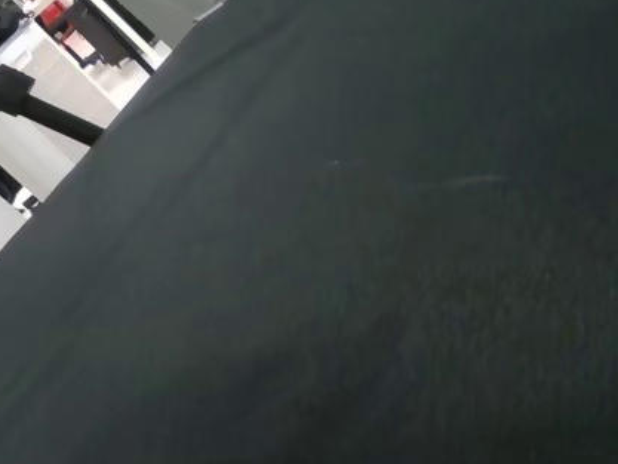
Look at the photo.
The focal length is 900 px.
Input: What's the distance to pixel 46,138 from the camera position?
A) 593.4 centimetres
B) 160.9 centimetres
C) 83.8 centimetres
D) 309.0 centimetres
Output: D
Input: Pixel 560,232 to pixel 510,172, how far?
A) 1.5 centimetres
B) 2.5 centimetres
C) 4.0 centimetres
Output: C
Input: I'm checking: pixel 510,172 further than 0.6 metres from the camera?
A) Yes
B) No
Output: B
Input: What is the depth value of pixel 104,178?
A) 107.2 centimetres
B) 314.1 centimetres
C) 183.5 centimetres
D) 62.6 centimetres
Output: D
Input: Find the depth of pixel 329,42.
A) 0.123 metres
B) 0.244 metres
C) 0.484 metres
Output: C
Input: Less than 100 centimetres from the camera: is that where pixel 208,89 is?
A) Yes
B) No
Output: A
